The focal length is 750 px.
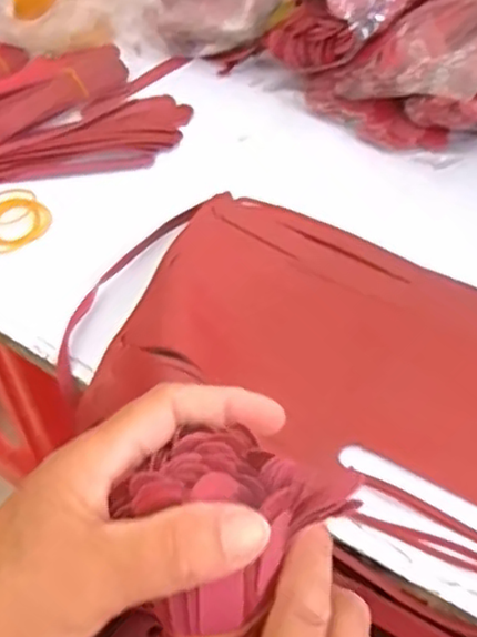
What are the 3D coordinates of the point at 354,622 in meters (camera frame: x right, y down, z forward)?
(0.047, 0.122, 0.301)

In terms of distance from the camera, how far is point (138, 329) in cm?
45.2

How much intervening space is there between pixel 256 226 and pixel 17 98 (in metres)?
0.23

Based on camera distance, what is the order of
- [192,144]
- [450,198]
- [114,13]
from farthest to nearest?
[114,13] → [192,144] → [450,198]

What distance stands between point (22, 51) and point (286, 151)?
26.3cm

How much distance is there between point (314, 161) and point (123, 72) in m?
0.18

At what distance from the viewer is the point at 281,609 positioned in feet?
0.92

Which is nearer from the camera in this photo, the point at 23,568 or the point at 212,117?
the point at 23,568

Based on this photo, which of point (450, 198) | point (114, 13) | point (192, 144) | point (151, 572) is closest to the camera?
point (151, 572)

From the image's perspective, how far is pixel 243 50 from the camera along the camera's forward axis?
2.071 ft

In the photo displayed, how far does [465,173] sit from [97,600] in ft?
1.34

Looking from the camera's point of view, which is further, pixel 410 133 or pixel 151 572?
pixel 410 133

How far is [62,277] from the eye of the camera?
49.9 cm

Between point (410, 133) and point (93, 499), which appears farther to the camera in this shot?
point (410, 133)

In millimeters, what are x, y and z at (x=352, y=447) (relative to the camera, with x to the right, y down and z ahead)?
(61, 70, 406)

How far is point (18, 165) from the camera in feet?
1.88

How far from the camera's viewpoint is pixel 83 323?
1.552ft

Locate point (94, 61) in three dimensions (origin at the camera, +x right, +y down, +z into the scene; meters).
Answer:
(-0.119, -0.213, 0.632)

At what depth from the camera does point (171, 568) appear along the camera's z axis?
248mm

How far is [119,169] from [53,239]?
0.261 ft

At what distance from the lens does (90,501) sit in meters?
0.27

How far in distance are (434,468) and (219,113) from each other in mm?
343

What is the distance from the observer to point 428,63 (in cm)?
52.8
